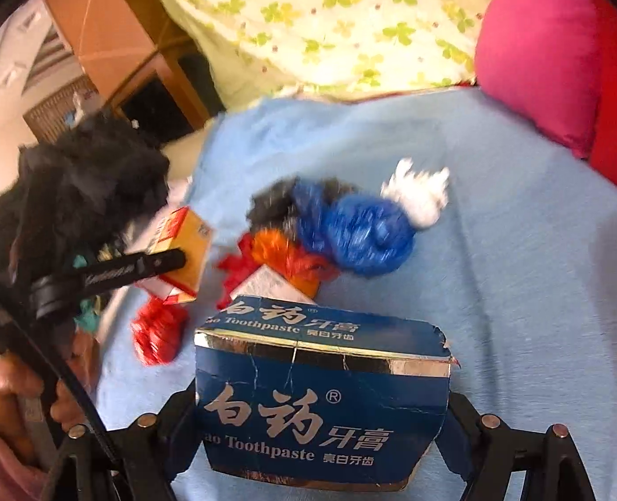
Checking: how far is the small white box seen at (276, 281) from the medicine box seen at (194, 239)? 0.087 metres
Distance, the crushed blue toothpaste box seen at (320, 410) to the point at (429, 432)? 0.039 metres
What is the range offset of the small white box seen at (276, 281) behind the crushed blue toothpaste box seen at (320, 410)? 0.165 metres
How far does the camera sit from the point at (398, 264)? 0.211 metres
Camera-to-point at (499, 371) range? 0.132 metres
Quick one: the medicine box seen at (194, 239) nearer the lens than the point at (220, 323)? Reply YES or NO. NO
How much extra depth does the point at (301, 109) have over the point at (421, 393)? 0.506 metres
